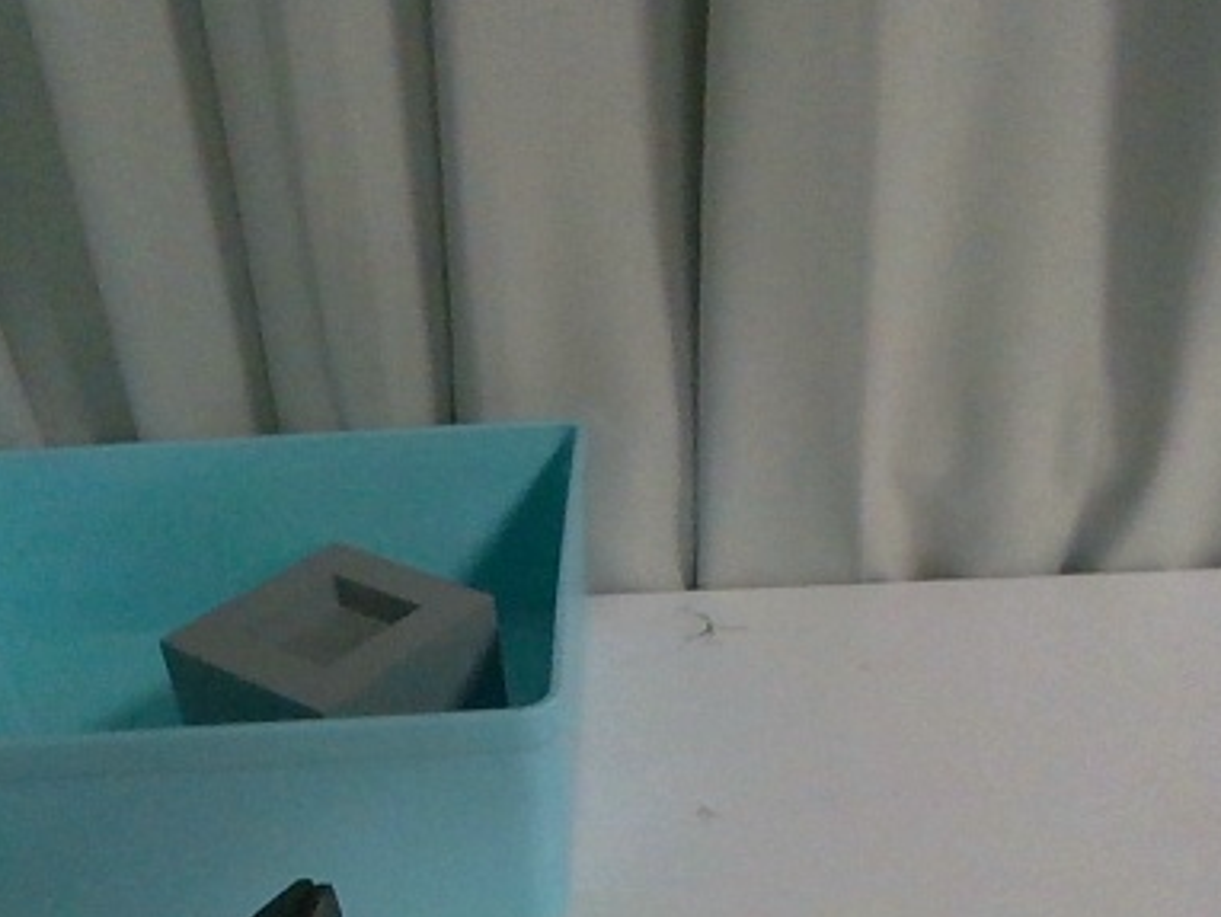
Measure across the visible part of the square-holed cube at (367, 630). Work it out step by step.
True size ≈ 12.1 cm
Edge pixels: (163, 640), (492, 625)
Size in pixels = √((492 − 163)² + (640 − 625)²) = 329 px
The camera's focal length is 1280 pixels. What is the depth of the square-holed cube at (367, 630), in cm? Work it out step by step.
Depth = focal length × true size / size in pixels = 1280 × 12.1 / 329 = 47.1 cm
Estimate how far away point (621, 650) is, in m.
0.608
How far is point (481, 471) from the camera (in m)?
0.592
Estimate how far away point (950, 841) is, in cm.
48.9
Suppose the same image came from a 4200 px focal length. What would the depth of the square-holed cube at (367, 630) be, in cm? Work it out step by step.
Depth = focal length × true size / size in pixels = 4200 × 12.1 / 329 = 154.5 cm
